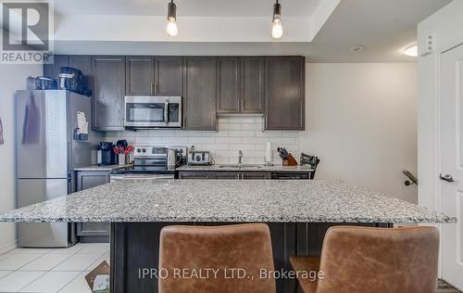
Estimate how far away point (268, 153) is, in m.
3.582
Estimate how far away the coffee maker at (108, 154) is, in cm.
353.1
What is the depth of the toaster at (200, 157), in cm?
352.9
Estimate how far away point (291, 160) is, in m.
3.580
